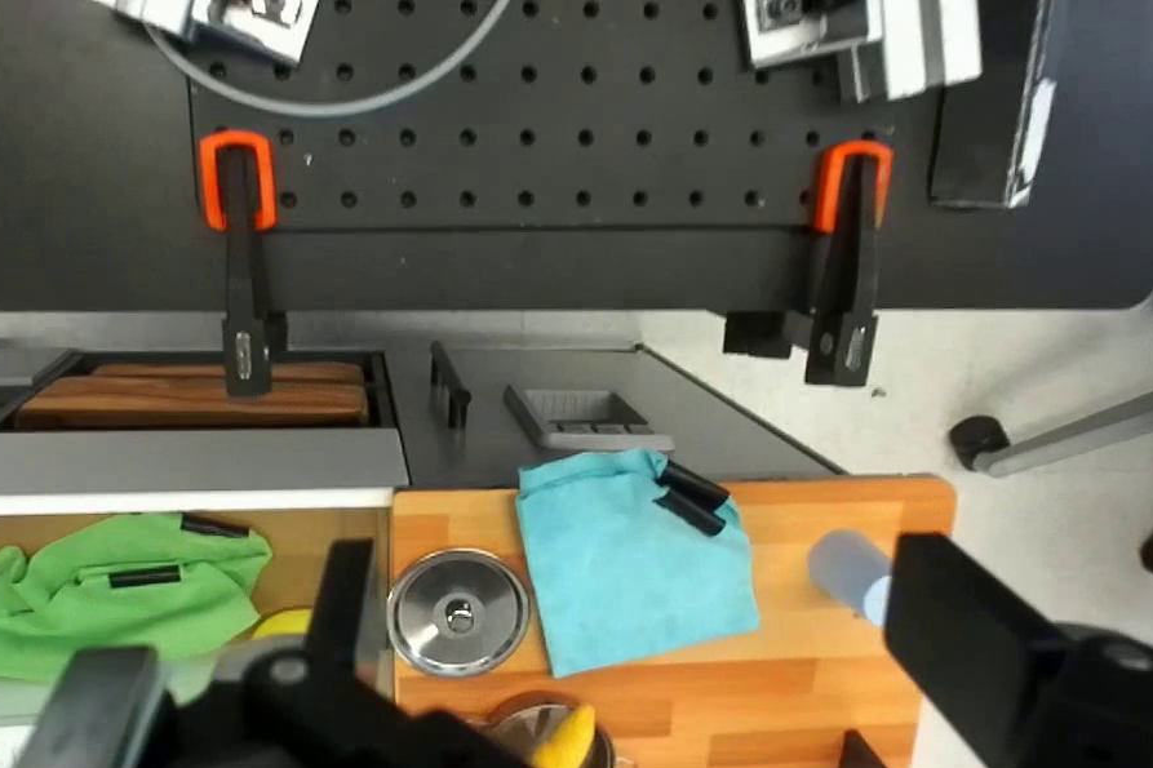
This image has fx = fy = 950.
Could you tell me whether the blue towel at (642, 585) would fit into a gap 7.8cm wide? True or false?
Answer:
False.
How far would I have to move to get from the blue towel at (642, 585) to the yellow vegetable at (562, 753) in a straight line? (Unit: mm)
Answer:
129mm.
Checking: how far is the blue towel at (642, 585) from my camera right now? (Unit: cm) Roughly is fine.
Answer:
67cm.
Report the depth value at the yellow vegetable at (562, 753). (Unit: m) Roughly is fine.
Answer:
0.65m.
